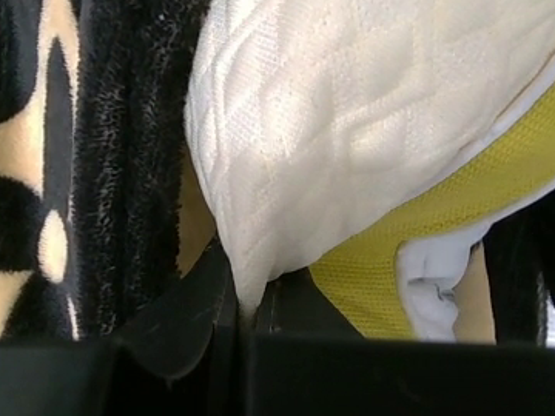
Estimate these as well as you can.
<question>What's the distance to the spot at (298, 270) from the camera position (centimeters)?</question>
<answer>Looking through the camera, the spot at (298, 270) is about 11.2cm away.</answer>
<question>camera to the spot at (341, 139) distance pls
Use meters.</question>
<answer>Looking through the camera, the spot at (341, 139) is about 0.096m away.</answer>
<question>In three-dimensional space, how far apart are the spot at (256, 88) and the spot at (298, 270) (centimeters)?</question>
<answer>In the real scene, the spot at (256, 88) and the spot at (298, 270) are separated by 3.5cm, point to point.</answer>
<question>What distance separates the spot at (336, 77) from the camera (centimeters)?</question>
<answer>The estimated depth of the spot at (336, 77) from the camera is 9.3cm.</answer>
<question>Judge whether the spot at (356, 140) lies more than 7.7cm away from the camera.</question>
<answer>yes</answer>
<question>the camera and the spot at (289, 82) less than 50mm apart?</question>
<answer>no</answer>
